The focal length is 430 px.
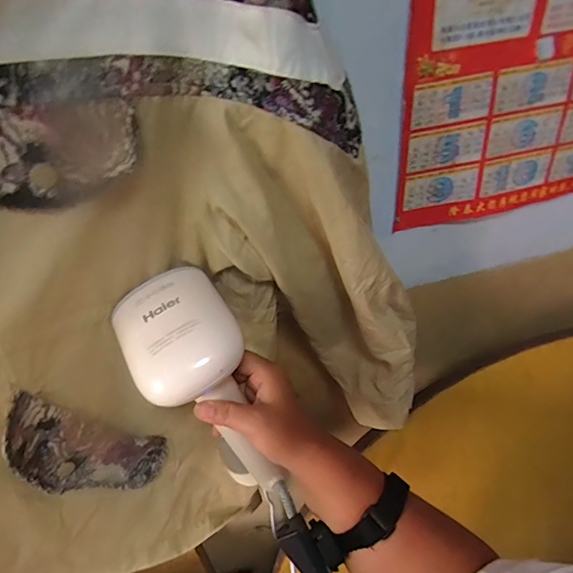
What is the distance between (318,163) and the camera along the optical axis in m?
0.347

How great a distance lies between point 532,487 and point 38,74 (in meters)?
0.953

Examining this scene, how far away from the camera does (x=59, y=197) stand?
0.314 m

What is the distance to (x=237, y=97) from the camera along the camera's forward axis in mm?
329

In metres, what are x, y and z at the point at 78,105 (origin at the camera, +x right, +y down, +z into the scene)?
(-0.143, -0.124, 0.298)

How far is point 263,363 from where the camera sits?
40.5 centimetres

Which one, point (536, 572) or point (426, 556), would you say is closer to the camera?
point (536, 572)

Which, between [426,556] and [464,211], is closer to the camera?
[426,556]

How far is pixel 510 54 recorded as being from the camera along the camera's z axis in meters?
0.447

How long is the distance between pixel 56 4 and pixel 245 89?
128mm

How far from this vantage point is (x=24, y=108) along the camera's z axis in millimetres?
284

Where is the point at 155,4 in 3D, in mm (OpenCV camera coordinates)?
(-87, -188, 291)

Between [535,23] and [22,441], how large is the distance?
23.96 inches

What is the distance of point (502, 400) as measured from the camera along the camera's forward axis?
0.662 meters

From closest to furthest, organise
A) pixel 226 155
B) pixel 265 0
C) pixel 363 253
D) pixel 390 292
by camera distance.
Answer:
pixel 265 0
pixel 226 155
pixel 363 253
pixel 390 292

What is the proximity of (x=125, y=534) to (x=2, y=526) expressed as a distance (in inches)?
6.25

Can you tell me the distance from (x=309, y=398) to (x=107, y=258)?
429mm

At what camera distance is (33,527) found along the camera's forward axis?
0.416 meters

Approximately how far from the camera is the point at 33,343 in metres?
0.350

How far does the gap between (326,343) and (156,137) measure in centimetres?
31.6

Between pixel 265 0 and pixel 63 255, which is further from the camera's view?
pixel 63 255

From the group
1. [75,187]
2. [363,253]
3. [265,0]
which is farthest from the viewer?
[363,253]

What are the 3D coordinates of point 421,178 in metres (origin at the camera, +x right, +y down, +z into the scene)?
(0.159, -0.126, 0.506)
